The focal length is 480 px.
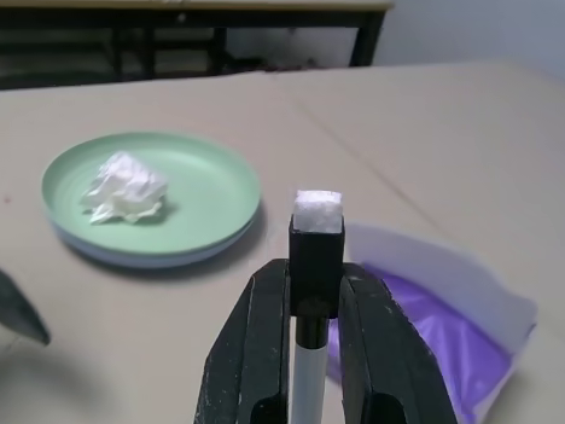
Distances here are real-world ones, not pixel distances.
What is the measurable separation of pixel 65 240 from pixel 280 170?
24.6 cm

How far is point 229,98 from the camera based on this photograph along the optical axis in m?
0.684

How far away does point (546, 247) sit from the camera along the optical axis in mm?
512

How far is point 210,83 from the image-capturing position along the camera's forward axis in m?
0.713

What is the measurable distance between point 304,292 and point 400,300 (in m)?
0.209

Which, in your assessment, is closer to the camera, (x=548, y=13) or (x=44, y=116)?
(x=44, y=116)

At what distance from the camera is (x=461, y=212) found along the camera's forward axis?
1.766ft

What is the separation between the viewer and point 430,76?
2.989ft

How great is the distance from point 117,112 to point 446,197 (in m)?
0.411

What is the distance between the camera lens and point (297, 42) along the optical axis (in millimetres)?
2489

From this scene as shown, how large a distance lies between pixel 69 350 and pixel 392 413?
289mm

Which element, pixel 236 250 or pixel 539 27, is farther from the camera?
pixel 539 27

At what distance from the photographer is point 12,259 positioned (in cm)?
36.6

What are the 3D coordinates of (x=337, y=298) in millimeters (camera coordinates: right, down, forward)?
(14, 22, 119)

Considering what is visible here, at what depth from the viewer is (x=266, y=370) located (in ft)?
0.273

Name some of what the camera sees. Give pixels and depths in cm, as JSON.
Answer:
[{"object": "pen", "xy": [313, 350], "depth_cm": 12.7}]

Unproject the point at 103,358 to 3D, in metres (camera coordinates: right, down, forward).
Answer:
(-0.120, 0.098, 0.310)

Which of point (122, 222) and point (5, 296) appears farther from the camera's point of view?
point (122, 222)
